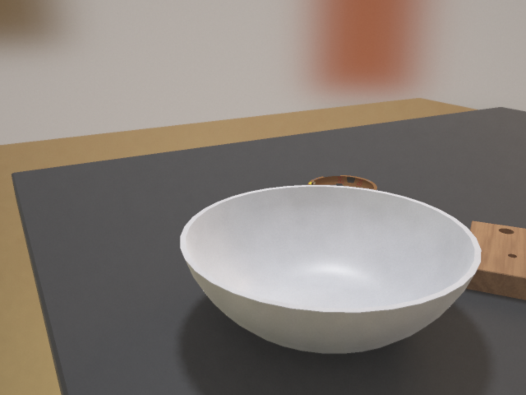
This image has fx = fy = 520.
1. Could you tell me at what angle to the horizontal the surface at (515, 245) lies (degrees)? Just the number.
0
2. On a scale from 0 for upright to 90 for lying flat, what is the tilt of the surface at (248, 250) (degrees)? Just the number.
43
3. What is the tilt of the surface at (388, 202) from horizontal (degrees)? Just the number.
71
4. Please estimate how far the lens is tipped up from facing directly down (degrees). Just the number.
70
